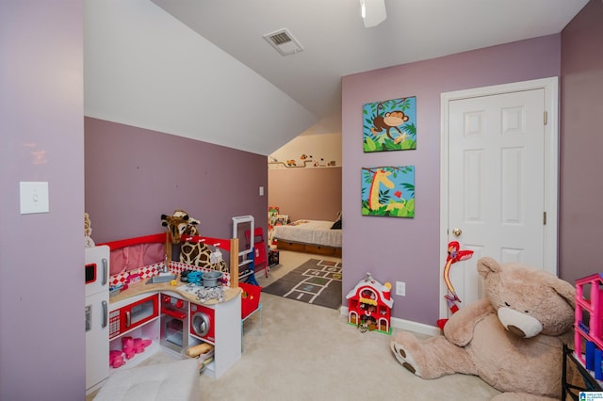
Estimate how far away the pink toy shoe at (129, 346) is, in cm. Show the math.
Edges: (127, 336), (129, 359)
True span parallel to the image plane ~ 17.7 cm
Span in pixels = sqrt((129 - 127)**2 + (359 - 336)**2) = 23 px
Focal length ~ 250 px
Depth = focal length * true span / span in pixels = 250 * 17.7 / 23 = 192.4 cm
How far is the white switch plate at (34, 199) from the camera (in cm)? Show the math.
Edges: (34, 181), (34, 213)
True span parallel to the image plane ~ 12.9 cm
Span in pixels = 213 - 181 = 32 px
Depth = focal length * true span / span in pixels = 250 * 12.9 / 32 = 100.8 cm
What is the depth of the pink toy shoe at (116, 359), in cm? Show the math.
Edges: (116, 349), (116, 368)
True span parallel to the image plane ~ 13.6 cm
Span in pixels = 368 - 349 = 19 px
Depth = focal length * true span / span in pixels = 250 * 13.6 / 19 = 178.9 cm
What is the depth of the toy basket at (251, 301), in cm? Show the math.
Edges: (241, 282), (244, 319)
True span parallel to the image plane ~ 35.0 cm
Span in pixels = sqrt((244 - 241)**2 + (319 - 282)**2) = 37 px
Depth = focal length * true span / span in pixels = 250 * 35.0 / 37 = 236.5 cm
